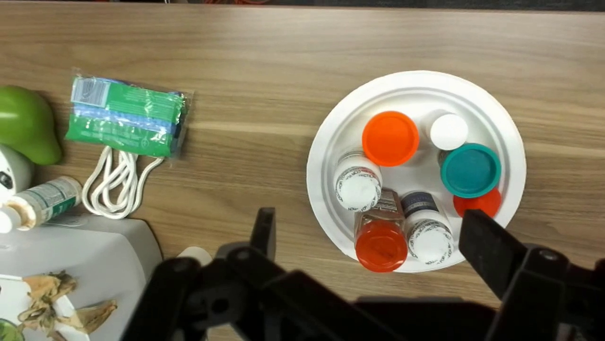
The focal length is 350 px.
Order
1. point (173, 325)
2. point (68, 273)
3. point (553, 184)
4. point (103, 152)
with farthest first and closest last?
1. point (103, 152)
2. point (553, 184)
3. point (68, 273)
4. point (173, 325)

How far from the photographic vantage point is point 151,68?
1.263ft

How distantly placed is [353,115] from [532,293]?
0.914 ft

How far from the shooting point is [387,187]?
385 millimetres

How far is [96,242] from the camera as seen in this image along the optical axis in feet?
1.249

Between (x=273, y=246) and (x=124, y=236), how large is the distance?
328 millimetres

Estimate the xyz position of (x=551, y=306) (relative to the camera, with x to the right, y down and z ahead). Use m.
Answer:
(0.061, 0.033, 0.085)

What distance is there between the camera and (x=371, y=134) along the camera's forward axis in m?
0.318

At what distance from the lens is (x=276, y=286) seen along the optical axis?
9.2cm

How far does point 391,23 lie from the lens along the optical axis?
33.5 centimetres

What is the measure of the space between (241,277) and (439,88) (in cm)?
29.4

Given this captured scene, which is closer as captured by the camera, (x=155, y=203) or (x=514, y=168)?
(x=514, y=168)

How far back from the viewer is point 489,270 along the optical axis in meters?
0.134

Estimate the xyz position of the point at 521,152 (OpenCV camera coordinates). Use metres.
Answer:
(0.210, -0.019, 0.336)

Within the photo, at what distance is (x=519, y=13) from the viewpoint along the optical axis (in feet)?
1.039

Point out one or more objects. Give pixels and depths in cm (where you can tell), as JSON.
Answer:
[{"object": "green pear", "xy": [26, 125], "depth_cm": 38.0}, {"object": "white cord", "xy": [116, 182]}, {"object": "green packet", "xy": [125, 116], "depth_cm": 36.8}, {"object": "red cap", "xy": [381, 246], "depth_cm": 29.5}]

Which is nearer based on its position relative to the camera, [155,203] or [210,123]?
[210,123]

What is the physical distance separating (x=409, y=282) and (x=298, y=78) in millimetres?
274
